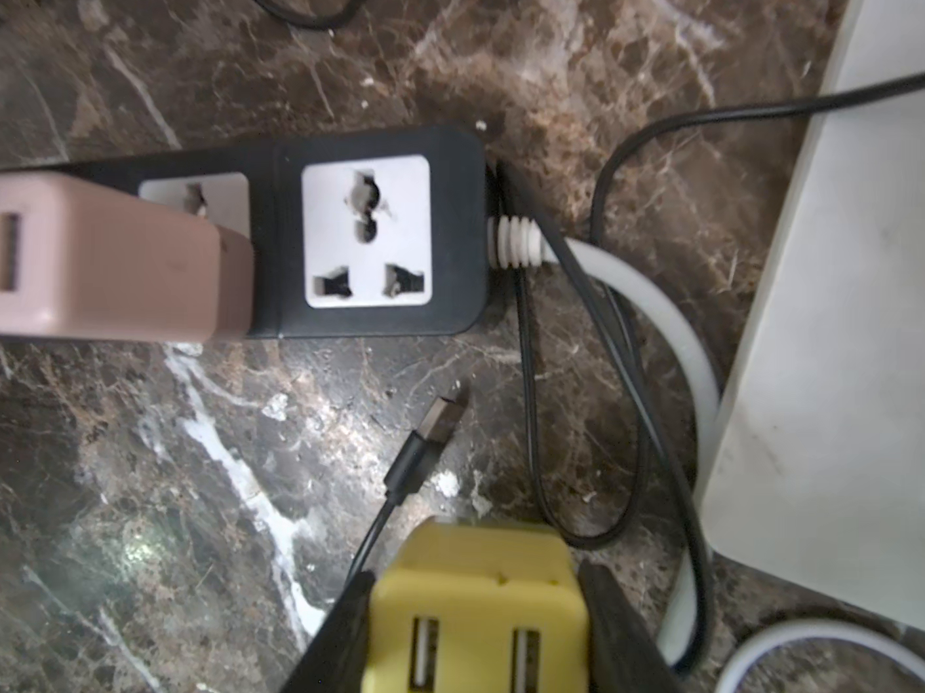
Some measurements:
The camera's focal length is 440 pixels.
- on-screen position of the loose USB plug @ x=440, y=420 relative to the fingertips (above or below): above
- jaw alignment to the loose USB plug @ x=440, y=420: 12 millimetres left; 10 millimetres up
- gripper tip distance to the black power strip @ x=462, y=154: 93 millimetres
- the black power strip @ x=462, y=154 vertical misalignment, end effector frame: 78 millimetres up
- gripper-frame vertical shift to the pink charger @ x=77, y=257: 67 millimetres up
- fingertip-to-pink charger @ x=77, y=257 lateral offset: 68 millimetres left
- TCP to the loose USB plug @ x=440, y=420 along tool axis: 45 millimetres
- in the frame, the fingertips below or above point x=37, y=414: below
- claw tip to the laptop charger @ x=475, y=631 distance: 16 millimetres
